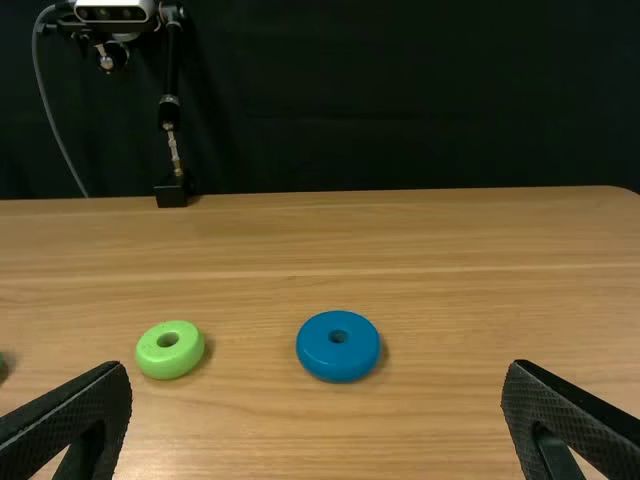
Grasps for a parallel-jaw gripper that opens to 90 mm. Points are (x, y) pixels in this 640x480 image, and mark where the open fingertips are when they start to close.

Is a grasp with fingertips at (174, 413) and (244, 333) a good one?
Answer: No

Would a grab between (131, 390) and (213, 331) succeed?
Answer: Yes

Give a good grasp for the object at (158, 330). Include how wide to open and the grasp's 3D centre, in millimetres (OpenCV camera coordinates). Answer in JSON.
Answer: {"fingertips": [[125, 372], [216, 339]], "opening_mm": 74, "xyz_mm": [-116, 94, 318]}

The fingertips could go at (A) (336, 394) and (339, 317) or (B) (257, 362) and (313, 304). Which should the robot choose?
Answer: A

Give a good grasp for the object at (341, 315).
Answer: [[284, 350], [393, 352]]

